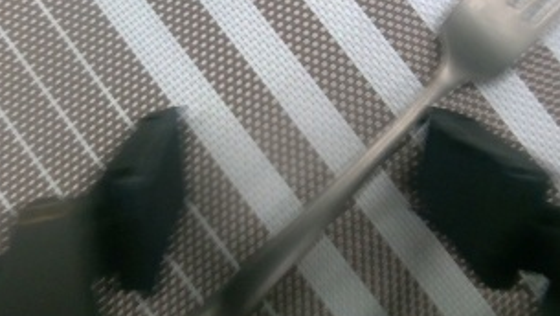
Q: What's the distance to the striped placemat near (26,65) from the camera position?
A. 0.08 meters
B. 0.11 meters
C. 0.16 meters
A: B
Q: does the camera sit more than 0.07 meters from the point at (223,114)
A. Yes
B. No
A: A
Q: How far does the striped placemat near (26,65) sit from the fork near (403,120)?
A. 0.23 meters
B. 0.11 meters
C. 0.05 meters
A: B
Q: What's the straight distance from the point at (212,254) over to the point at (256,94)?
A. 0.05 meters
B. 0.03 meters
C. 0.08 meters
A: A
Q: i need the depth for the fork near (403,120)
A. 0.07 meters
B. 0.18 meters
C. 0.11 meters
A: C
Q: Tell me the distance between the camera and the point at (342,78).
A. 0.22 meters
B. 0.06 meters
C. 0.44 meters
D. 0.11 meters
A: D
